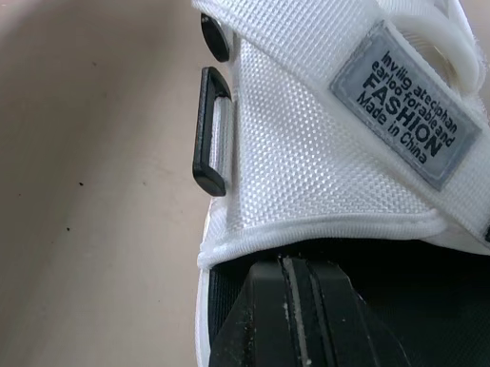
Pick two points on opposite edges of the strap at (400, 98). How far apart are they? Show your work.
Actual size ≈ 2.3 cm
Edge pixels: (363, 142), (429, 66)
Size in pixels = √((429 − 363)² + (142 − 66)²) = 101 px
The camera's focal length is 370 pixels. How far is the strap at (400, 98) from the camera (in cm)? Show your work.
Depth = focal length × actual size ÷ size in pixels = 370 × 2.3 ÷ 101 = 8.4 cm
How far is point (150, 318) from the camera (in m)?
0.133
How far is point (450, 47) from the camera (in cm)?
10.0
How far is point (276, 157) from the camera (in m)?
0.096
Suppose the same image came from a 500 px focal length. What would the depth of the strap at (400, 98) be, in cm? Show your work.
Depth = focal length × actual size ÷ size in pixels = 500 × 2.3 ÷ 101 = 11.4 cm
